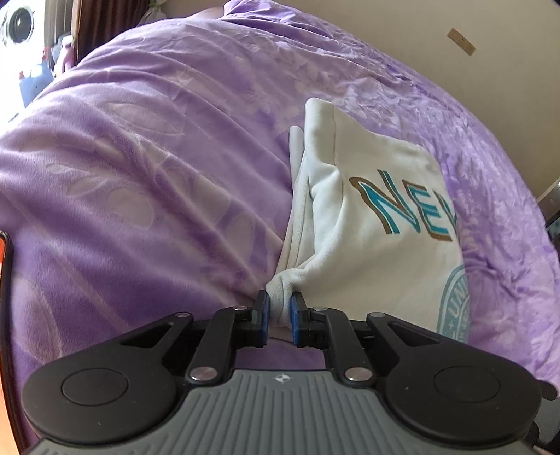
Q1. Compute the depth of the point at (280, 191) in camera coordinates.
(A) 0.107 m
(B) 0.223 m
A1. B

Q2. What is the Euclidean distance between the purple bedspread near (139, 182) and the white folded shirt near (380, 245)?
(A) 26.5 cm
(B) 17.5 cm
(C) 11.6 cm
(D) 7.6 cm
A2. B

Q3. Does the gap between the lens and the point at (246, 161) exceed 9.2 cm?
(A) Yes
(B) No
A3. A

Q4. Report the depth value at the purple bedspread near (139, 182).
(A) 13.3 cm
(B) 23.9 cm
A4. A

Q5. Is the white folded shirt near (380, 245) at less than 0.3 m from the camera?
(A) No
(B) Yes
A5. B

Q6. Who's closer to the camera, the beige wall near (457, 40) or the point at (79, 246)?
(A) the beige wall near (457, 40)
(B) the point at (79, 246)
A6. B

